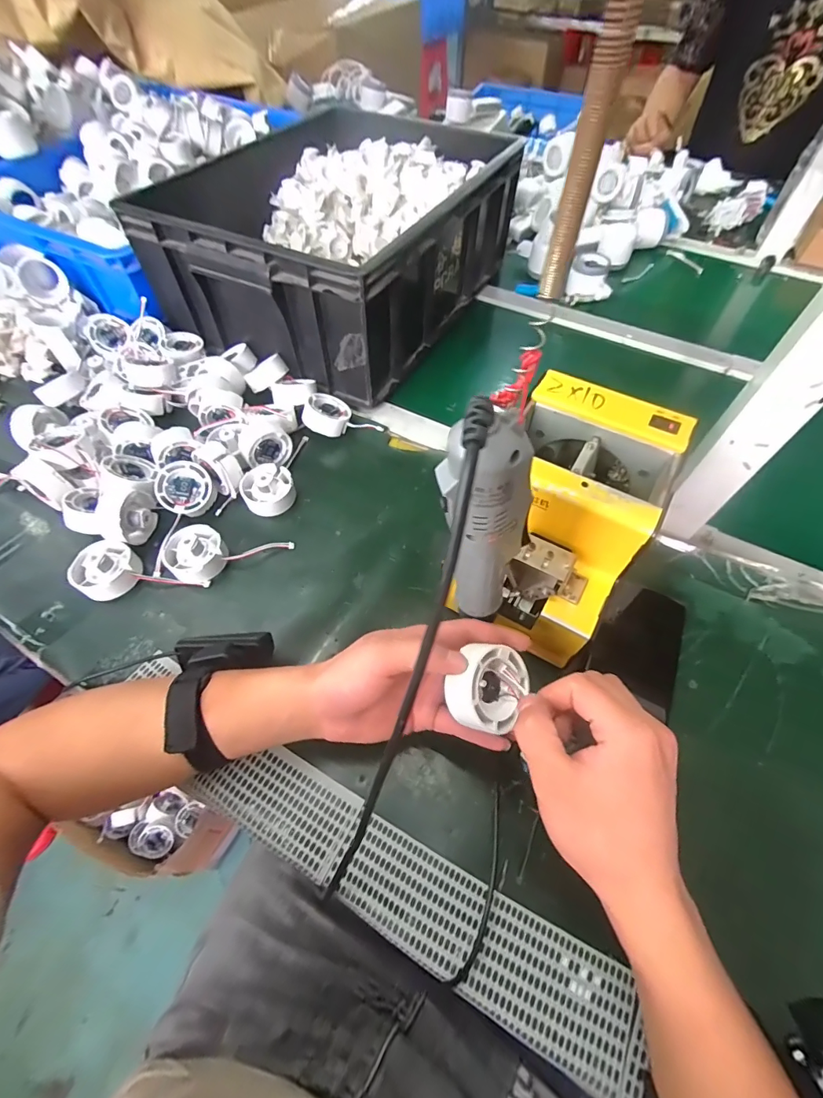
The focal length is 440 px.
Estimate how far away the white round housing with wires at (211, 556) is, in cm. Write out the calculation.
Edges: (182, 528), (292, 549)
Real size ≈ 11.1 cm
Apparent size = √((292 - 182)² + (549 - 528)²) = 112 px
Distance from the camera = focal length · real size / apparent size = 440 · 11.1 / 112 = 43.6 cm
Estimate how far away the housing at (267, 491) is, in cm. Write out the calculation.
Edges: (238, 491), (296, 491)
Real size ≈ 6.4 cm
Apparent size = 296 - 238 = 58 px
Distance from the camera = focal length · real size / apparent size = 440 · 6.4 / 58 = 48.6 cm
